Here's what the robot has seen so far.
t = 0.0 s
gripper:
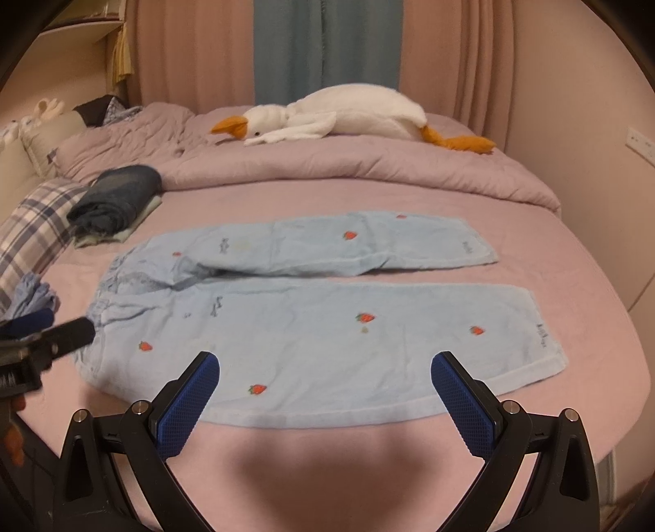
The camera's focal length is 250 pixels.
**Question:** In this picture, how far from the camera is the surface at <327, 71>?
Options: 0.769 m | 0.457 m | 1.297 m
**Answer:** 0.769 m

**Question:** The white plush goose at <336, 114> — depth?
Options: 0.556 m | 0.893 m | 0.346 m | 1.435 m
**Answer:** 0.556 m

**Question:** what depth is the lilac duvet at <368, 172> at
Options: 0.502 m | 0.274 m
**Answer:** 0.502 m

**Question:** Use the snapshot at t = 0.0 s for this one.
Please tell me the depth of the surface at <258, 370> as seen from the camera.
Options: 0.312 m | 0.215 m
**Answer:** 0.215 m

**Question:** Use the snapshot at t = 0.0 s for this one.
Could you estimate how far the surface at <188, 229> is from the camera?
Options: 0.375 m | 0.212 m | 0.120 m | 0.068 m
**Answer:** 0.375 m

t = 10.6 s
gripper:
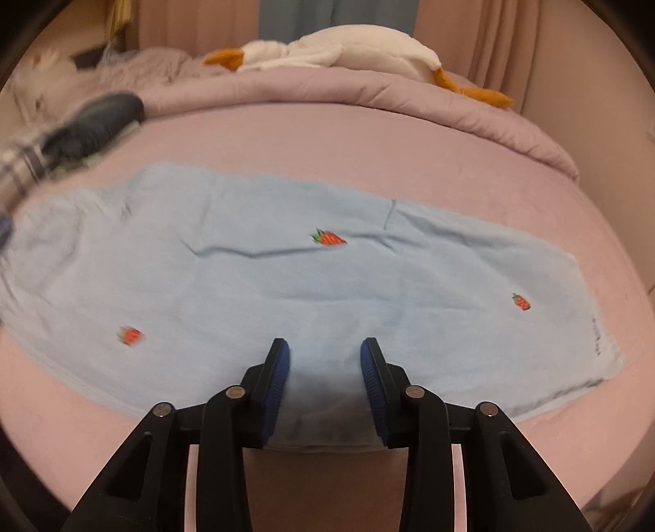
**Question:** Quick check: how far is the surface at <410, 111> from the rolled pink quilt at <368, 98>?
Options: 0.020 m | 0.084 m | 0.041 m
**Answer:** 0.084 m

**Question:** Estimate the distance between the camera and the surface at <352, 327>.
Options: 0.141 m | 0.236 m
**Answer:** 0.141 m

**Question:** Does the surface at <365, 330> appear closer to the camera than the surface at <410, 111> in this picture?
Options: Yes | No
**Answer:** Yes

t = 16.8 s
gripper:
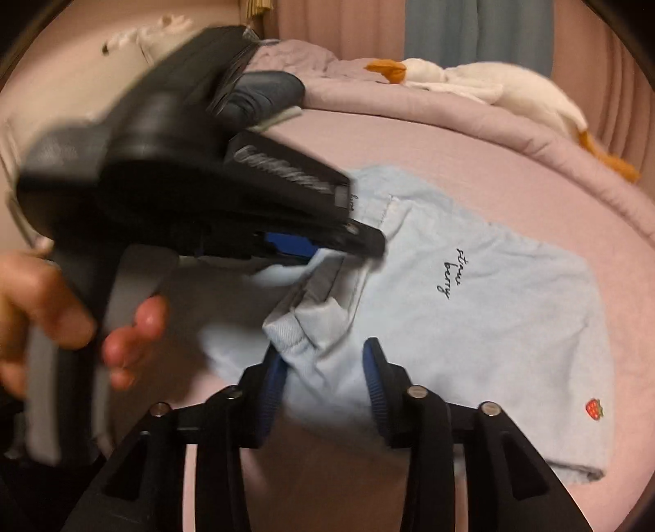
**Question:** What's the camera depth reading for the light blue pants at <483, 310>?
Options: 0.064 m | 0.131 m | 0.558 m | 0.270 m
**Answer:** 0.131 m

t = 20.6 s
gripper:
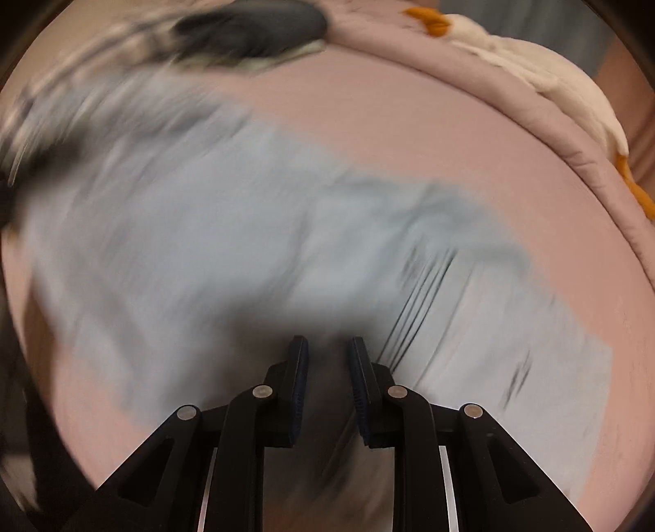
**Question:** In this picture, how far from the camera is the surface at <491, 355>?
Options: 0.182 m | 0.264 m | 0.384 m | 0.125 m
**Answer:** 0.125 m

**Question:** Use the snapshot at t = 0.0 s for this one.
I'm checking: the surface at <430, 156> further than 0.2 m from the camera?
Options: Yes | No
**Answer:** Yes

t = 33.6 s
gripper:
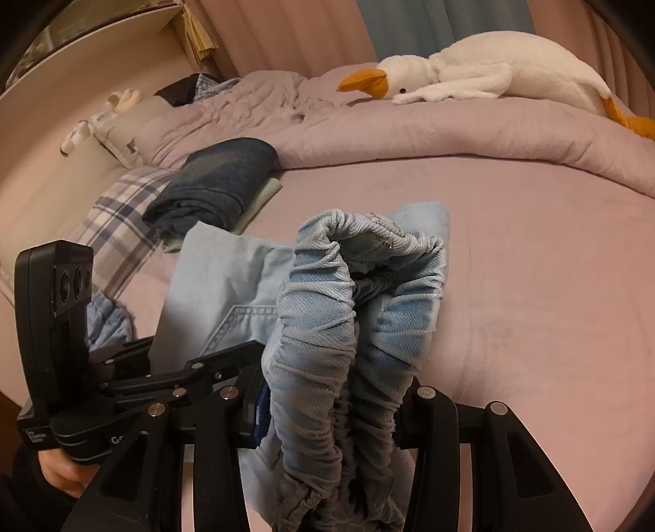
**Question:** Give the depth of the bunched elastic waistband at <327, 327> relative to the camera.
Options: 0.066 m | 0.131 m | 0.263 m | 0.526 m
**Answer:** 0.066 m

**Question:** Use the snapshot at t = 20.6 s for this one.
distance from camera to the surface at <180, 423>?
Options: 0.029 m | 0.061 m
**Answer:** 0.061 m

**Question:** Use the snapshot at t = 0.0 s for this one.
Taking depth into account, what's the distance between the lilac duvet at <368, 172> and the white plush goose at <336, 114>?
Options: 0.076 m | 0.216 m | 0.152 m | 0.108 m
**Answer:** 0.216 m

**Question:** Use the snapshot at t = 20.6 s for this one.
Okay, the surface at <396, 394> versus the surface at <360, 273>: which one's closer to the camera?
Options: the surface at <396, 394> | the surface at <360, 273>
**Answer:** the surface at <396, 394>

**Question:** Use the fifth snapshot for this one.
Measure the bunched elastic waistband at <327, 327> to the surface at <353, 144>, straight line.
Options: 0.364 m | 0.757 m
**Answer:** 0.364 m

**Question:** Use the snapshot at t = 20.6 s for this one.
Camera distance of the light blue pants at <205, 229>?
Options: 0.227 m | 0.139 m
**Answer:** 0.139 m

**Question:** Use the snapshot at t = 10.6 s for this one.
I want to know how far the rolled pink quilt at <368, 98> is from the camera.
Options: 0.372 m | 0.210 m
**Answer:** 0.372 m

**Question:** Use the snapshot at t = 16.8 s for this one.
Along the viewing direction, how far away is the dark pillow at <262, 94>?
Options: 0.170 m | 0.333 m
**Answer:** 0.333 m

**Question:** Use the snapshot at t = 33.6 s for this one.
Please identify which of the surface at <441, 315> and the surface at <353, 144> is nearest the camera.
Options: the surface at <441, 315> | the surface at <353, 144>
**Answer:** the surface at <441, 315>

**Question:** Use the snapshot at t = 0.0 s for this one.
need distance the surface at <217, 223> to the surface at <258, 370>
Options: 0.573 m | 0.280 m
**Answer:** 0.280 m

